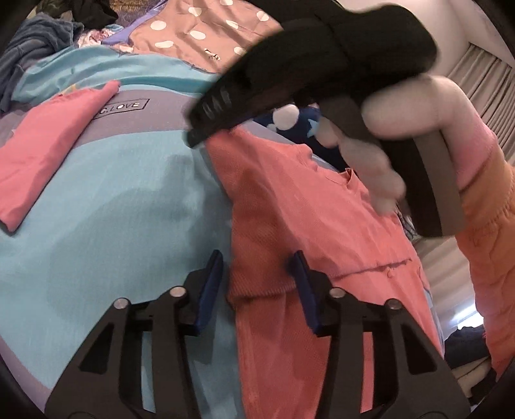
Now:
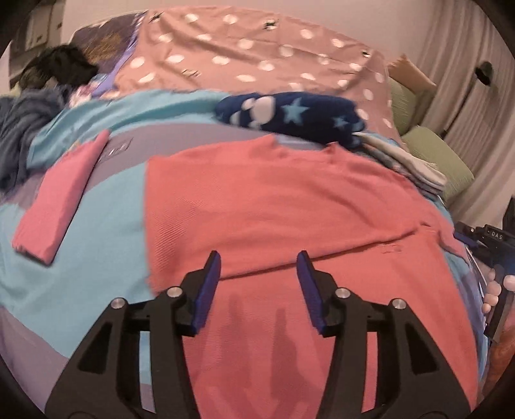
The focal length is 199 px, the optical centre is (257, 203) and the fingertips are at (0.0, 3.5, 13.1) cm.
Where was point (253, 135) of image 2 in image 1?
[283, 140]
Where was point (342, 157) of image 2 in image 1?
[356, 184]
